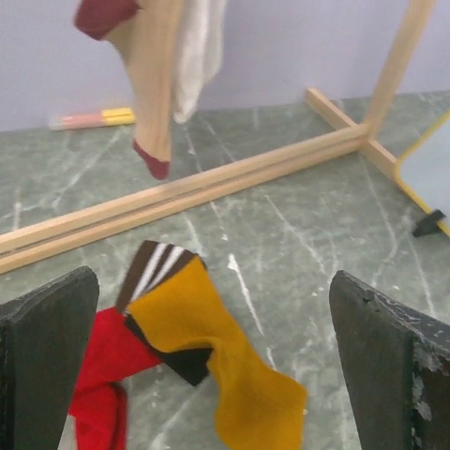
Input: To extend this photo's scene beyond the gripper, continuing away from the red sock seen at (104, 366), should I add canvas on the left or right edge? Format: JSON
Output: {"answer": "right"}
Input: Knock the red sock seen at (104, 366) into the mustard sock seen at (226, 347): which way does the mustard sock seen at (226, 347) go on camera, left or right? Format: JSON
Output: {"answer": "right"}
